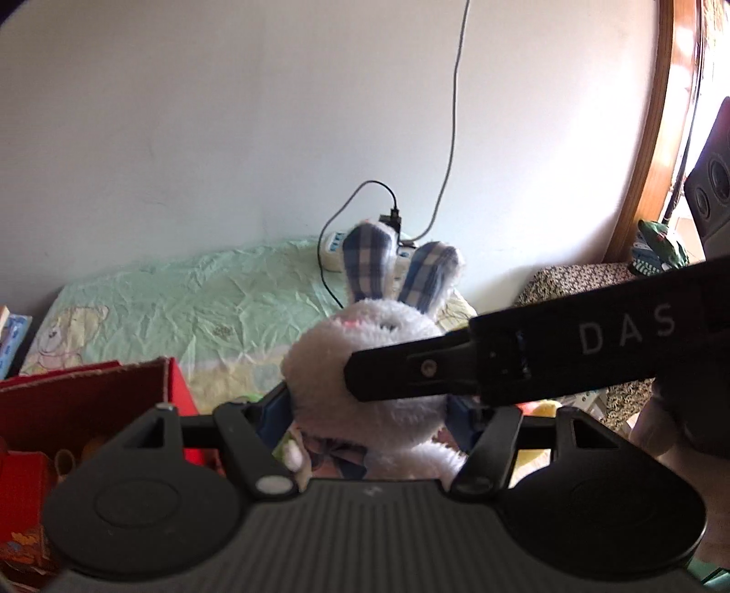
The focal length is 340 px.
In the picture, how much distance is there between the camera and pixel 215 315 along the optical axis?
46.8 cm

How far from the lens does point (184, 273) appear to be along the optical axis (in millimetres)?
548

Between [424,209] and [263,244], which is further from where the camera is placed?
[424,209]

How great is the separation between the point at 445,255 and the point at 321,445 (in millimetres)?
108

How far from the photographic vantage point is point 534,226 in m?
0.891

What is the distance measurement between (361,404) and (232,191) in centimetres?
56.9

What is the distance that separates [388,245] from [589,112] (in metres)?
0.958

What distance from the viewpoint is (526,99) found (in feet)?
2.108

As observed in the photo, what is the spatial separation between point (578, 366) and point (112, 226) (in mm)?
708

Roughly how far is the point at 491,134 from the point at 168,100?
663mm

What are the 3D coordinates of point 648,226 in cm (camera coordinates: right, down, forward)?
(99.1, -28.0, 92.0)

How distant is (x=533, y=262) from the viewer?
0.982m

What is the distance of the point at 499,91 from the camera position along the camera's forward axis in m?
0.611

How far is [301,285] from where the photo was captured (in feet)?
1.790

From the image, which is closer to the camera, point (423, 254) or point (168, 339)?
point (423, 254)

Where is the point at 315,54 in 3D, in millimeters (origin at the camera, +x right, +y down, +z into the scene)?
(-106, -428, 462)

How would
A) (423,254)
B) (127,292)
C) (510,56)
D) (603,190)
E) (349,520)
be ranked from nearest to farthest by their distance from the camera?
1. (349,520)
2. (423,254)
3. (127,292)
4. (510,56)
5. (603,190)

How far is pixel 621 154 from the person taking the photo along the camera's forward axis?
0.851 m

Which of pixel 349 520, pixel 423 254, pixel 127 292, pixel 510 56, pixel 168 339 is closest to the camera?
pixel 349 520

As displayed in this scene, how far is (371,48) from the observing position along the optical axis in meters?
0.486

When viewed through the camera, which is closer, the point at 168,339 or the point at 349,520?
the point at 349,520

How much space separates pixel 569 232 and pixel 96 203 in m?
1.266

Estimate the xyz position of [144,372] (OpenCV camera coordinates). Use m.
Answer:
(-0.188, 0.056, 0.225)
